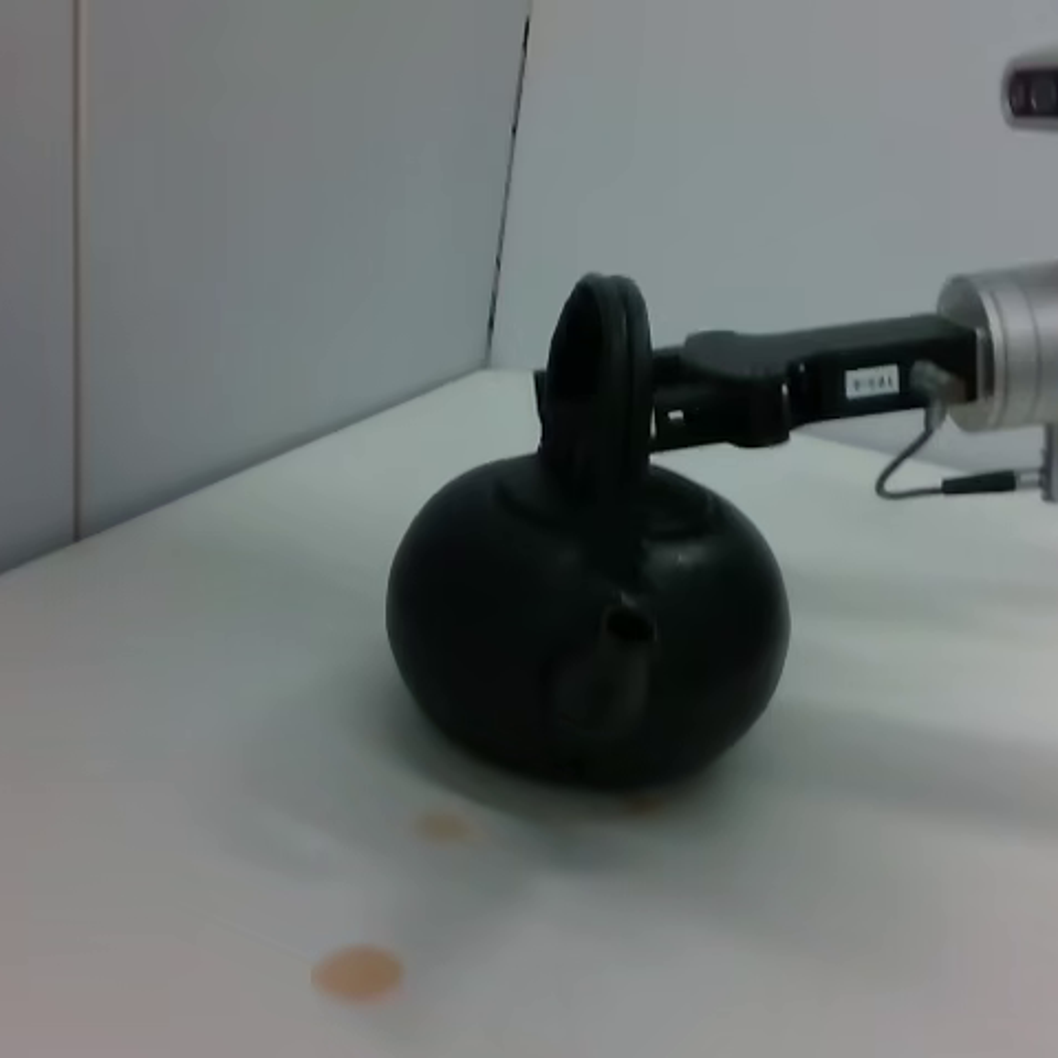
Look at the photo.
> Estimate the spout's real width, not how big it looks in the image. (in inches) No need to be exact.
1 inch
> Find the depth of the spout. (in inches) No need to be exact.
14 inches
